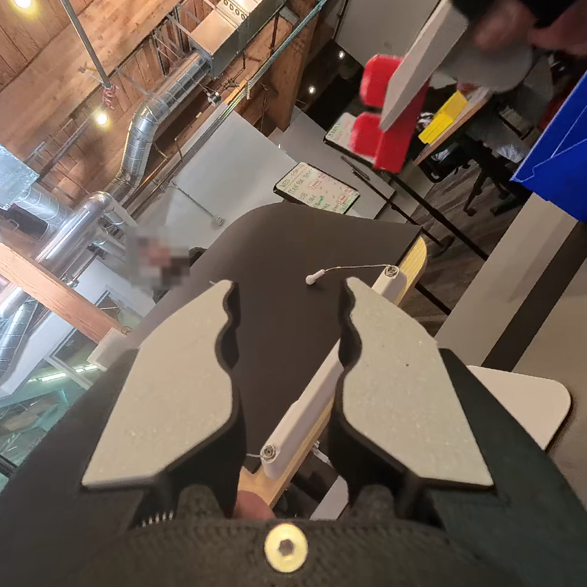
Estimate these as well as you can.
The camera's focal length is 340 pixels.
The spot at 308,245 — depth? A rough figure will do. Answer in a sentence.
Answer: From where the picture was taken, the spot at 308,245 is about 16 inches away.
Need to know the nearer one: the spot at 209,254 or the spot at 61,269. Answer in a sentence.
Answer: From the camera's viewpoint, the closer of the spot at 209,254 and the spot at 61,269 is the spot at 209,254.
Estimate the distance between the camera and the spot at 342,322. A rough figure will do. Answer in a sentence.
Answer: The range from the camera to the spot at 342,322 is 5 inches.
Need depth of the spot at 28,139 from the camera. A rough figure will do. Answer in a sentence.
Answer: Seen from the camera, the spot at 28,139 lies at a depth of 103 inches.
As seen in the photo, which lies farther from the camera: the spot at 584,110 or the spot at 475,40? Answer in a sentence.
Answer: Ranking the spot at 584,110 and the spot at 475,40 by depth, the farther comes out as the spot at 584,110.
